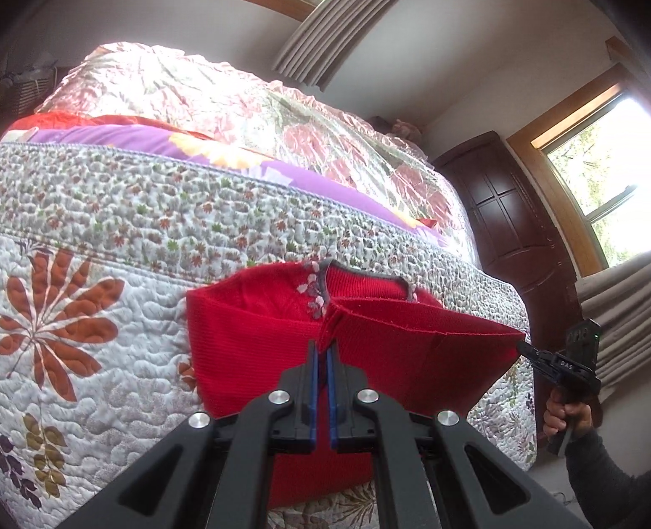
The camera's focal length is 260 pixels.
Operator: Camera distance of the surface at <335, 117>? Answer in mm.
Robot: Estimated at 1089 mm.
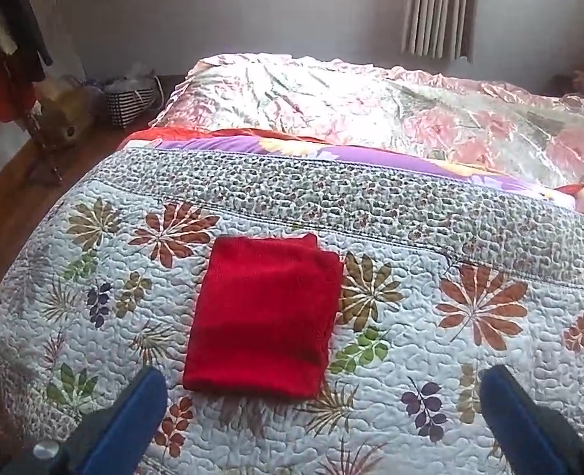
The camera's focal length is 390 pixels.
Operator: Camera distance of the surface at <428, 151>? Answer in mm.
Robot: Estimated at 1153 mm.
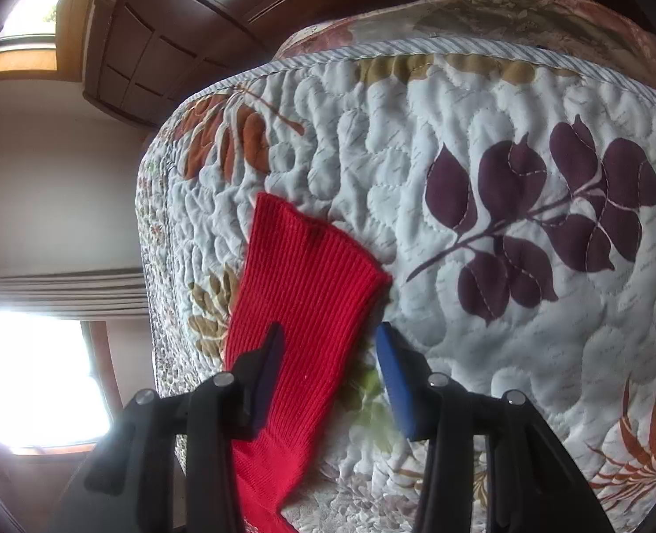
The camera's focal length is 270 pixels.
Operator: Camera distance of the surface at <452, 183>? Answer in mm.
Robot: Estimated at 80 mm.
